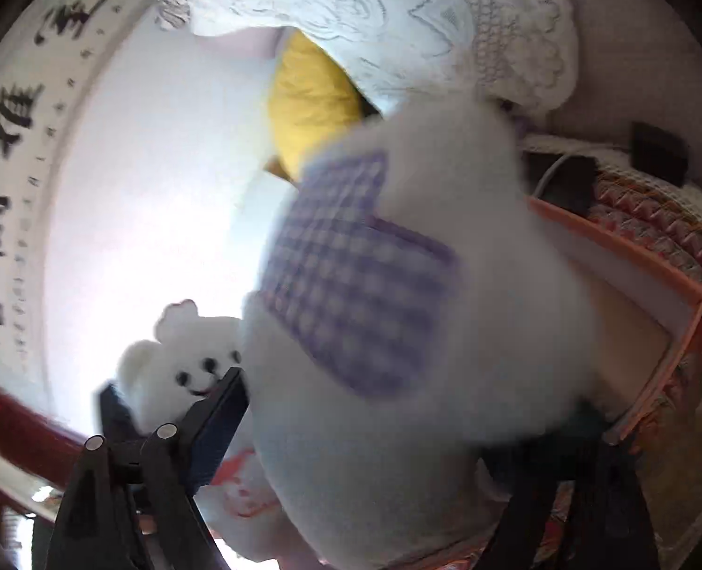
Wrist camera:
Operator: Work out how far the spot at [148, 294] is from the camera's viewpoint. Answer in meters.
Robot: 0.783 m
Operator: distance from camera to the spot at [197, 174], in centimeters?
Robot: 71.6 cm
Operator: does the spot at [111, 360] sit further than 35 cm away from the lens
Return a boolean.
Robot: True
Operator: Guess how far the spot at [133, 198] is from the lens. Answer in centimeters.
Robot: 65.5 cm
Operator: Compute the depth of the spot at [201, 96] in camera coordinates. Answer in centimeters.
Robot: 62.1 cm
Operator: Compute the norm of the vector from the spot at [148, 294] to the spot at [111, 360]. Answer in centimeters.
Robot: 35.0 cm
